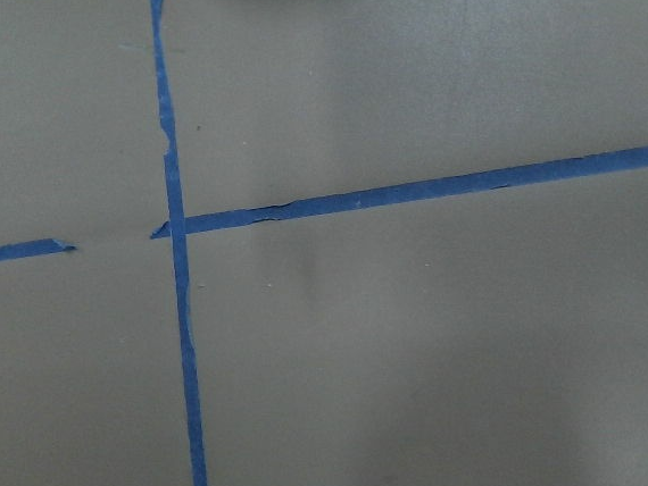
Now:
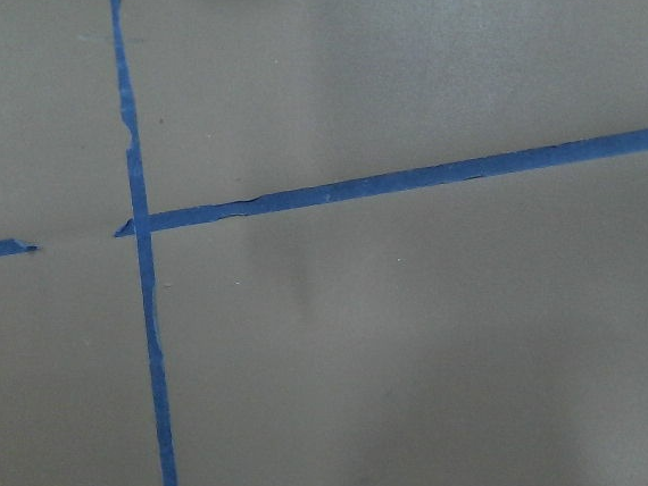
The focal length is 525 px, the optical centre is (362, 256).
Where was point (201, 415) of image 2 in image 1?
[231, 412]
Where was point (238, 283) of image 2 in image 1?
[269, 285]
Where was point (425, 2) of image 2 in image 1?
[456, 18]
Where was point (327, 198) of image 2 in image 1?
[358, 204]
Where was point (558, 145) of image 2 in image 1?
[584, 157]
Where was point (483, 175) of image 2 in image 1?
[510, 185]
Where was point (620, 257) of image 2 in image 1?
[642, 266]
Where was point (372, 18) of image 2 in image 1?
[404, 33]
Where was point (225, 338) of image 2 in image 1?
[256, 338]
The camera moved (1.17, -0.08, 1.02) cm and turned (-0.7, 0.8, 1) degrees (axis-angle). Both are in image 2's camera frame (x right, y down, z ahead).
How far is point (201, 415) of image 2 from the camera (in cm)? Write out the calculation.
In image 1: (231, 412)
Lens distortion: small
Without the rotation = (231, 412) rotated by (0.7, -0.8, -1) degrees = (226, 408)
Shift in x = 226 − 201 = 25 px
Pixels from centre = 226 − 362 = -136 px
Depth = (focal length × move right − pixels from centre × move ahead) / shift = (525 × 1.17 − (-136) × 1.02) / 25 = (614.25 − (-138.72)) / 25 = 752.97 / 25 = 30.1 cm
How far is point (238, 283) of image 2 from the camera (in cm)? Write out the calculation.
In image 1: (269, 285)
Lens distortion: small
Without the rotation = (269, 285) rotated by (0.7, -0.8, -1) degrees = (262, 280)
Shift in x = 262 − 238 = 24 px
Pixels from centre = 262 − 362 = -100 px
Depth = (focal length × move right − pixels from centre × move ahead) / shift = (525 × 1.17 − (-100) × 1.02) / 24 = (614.25 − (-102)) / 24 = 716.25 / 24 = 29.8 cm
